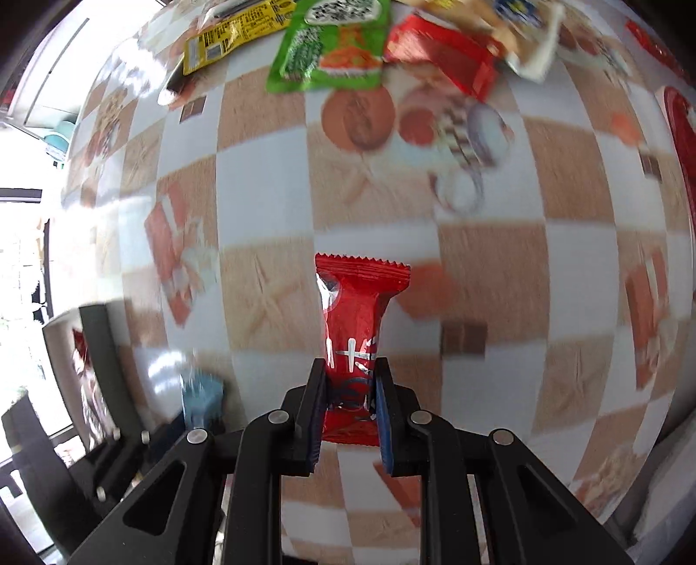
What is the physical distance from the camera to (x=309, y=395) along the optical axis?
0.292 feet

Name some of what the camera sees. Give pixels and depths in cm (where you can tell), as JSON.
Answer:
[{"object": "blue packet", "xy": [202, 398], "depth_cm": 16.1}, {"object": "tray", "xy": [102, 347]}, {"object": "red snack packet", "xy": [354, 330], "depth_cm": 10.6}, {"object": "yellow packet", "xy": [234, 34]}, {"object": "green packet", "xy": [334, 45]}]

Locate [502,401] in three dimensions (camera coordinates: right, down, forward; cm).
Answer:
(8.6, 6.0, 12.7)

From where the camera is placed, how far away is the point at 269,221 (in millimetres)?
140

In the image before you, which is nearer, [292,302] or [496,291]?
[496,291]

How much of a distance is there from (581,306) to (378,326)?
0.120 meters

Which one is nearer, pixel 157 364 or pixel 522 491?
pixel 522 491

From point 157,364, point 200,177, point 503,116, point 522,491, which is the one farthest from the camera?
point 157,364

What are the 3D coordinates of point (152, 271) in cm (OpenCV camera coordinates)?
(-15.0, -1.9, 16.3)

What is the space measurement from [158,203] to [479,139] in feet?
0.709

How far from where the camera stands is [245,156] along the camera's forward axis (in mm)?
137

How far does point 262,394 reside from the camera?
0.155 meters

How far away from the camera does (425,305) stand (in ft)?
0.425

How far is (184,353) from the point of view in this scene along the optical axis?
16.5cm

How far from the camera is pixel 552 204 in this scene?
4.25 inches

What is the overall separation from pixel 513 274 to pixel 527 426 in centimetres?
9.5

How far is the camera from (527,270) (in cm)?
11.6

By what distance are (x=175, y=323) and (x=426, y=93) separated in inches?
8.65
